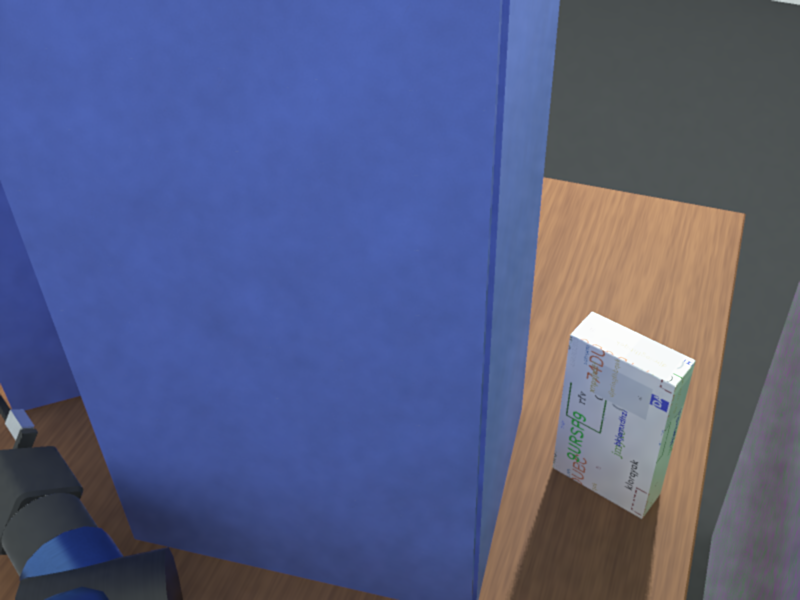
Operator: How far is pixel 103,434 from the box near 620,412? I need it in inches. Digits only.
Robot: 17
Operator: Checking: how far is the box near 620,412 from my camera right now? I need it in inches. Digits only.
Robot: 32
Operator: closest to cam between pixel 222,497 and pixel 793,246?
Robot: pixel 222,497
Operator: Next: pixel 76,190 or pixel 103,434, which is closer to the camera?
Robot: pixel 76,190
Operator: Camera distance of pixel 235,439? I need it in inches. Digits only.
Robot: 28
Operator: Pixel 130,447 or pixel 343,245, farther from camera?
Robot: pixel 130,447
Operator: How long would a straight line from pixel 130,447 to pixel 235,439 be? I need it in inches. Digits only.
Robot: 4
